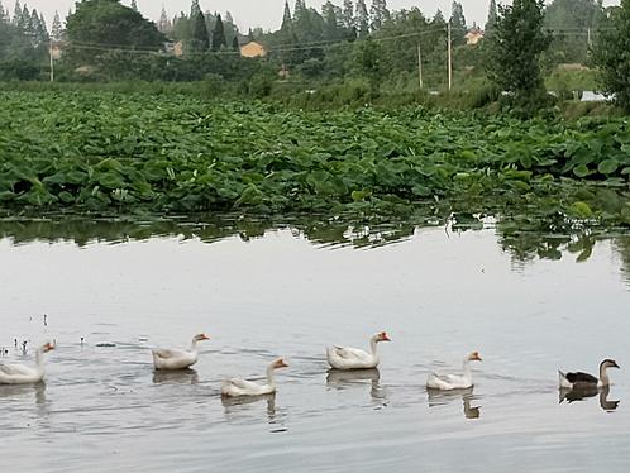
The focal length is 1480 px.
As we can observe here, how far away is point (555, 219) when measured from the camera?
15.8 m

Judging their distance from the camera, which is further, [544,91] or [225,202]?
[544,91]

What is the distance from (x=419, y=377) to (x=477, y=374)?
13.3 inches

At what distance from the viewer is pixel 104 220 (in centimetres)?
1572

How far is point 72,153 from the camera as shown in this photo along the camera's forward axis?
1881 cm

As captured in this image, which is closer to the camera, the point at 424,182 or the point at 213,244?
the point at 213,244

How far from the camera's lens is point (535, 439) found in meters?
7.23

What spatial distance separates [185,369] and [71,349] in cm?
90

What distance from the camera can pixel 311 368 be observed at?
8.72 meters

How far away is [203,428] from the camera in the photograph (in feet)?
24.1

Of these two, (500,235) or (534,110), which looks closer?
(500,235)

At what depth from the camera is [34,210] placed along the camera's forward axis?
53.7 ft

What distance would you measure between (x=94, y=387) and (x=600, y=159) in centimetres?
1300

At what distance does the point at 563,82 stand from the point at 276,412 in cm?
4052

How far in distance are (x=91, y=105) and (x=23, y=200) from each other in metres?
24.7

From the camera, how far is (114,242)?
14.2 m

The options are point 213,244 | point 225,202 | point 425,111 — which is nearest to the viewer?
point 213,244

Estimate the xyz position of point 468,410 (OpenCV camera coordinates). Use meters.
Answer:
(0.81, 0.92, 7.79)

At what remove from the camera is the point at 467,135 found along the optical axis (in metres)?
24.5

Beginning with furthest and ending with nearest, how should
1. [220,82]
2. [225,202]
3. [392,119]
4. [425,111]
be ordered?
[220,82] > [425,111] > [392,119] > [225,202]

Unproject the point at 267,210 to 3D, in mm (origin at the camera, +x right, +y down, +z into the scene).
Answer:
(-524, -286, 16294)

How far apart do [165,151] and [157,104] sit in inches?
921

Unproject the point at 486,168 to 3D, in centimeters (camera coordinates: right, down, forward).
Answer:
(227, -90, 1957)
